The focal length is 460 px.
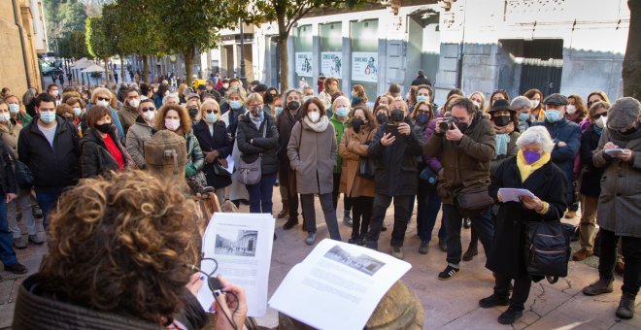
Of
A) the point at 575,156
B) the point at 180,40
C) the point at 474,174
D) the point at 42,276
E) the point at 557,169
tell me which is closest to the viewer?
the point at 42,276

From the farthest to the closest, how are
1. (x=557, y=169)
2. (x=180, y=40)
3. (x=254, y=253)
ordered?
(x=180, y=40)
(x=557, y=169)
(x=254, y=253)

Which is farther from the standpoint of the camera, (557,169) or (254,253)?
(557,169)

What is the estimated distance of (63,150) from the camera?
16.6 feet

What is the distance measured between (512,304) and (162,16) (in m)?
12.0

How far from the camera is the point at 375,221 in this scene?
5.29 meters

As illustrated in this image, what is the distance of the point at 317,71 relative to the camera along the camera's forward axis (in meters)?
23.2

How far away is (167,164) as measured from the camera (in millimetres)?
3254

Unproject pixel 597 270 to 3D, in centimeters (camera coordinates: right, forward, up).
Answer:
(302, 497, -115)

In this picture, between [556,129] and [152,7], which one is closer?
[556,129]

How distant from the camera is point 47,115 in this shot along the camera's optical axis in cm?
501

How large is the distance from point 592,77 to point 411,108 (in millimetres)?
6292

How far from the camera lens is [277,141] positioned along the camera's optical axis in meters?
5.75

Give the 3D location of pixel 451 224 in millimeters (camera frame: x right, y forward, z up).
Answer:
(1367, 4773, -625)

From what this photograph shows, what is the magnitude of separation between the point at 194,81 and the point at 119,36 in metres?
11.2

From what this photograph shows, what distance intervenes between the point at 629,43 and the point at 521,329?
13.8 feet

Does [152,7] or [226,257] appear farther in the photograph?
[152,7]

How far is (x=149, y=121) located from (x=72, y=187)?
4630 mm

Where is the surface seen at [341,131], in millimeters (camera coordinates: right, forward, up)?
(278, 6074, 446)

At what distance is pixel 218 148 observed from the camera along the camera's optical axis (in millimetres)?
5809

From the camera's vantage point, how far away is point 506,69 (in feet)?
45.5

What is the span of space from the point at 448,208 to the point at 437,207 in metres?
0.77

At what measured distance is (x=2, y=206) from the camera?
4895 millimetres
